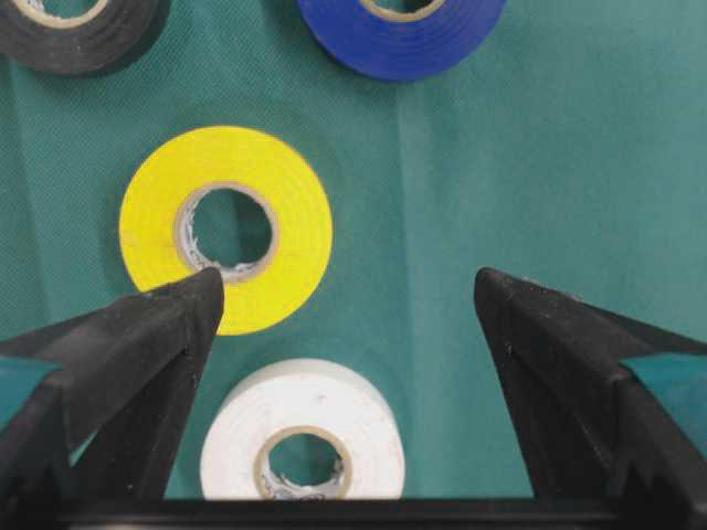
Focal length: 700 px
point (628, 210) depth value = 274 mm.
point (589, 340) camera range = 111 mm.
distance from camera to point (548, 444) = 129 mm.
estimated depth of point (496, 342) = 151 mm.
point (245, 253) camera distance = 271 mm.
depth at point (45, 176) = 265 mm.
